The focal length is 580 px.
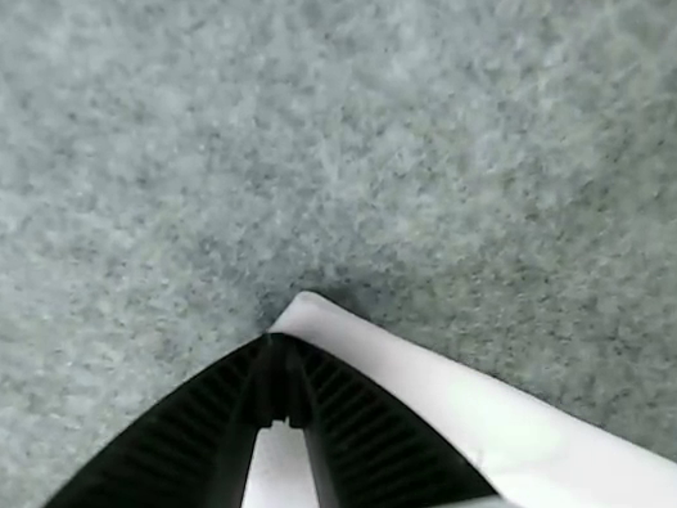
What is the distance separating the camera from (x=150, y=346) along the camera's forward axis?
113 mm

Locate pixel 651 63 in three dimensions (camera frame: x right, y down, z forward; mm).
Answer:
(52, -31, 100)

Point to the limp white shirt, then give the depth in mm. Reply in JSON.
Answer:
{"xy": [531, 453], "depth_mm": 129}

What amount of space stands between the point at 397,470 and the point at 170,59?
72 mm

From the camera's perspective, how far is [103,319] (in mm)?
110

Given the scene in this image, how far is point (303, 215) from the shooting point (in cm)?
10.4

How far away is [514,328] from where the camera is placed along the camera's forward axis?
0.389 ft

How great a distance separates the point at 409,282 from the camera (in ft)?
0.37

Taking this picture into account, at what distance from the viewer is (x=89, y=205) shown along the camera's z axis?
0.326 ft

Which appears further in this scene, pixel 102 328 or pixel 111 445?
pixel 102 328

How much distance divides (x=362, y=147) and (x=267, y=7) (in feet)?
0.09

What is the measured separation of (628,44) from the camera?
0.322 feet

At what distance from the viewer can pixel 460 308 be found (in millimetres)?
116

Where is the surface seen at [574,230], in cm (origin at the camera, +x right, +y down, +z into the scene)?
(4.4, -0.4, 11.2)

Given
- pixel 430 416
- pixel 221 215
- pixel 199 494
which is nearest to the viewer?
pixel 199 494

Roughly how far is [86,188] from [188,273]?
0.02 metres

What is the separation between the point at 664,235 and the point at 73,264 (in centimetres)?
11.0
